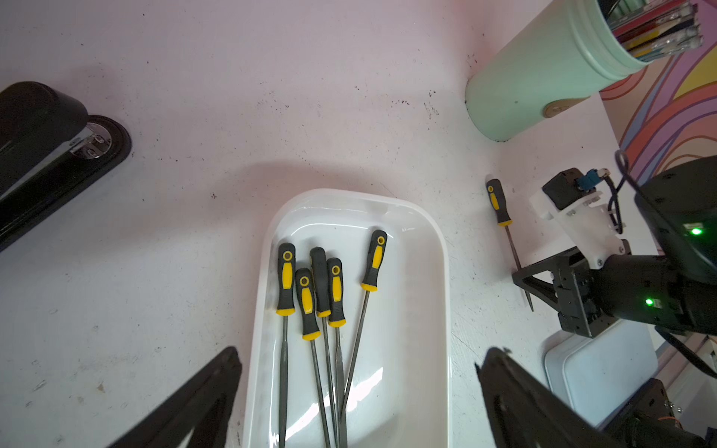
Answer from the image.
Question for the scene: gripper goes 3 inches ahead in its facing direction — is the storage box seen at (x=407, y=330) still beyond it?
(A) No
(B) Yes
(B) Yes
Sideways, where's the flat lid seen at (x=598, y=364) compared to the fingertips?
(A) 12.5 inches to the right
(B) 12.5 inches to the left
(A) 12.5 inches to the right
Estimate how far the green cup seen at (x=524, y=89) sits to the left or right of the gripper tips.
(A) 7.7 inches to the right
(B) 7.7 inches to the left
(A) 7.7 inches to the right
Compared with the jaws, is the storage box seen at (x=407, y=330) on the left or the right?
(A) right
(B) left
(A) right
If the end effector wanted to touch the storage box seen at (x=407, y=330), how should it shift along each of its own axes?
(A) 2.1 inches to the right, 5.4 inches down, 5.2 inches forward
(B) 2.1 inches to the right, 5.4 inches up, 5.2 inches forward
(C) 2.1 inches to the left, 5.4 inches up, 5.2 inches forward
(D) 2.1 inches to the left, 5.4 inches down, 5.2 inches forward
(A) 2.1 inches to the right, 5.4 inches down, 5.2 inches forward
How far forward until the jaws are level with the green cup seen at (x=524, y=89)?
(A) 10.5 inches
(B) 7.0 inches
(A) 10.5 inches
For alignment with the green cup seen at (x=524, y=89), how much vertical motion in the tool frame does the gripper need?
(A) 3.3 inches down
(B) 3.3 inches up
(B) 3.3 inches up
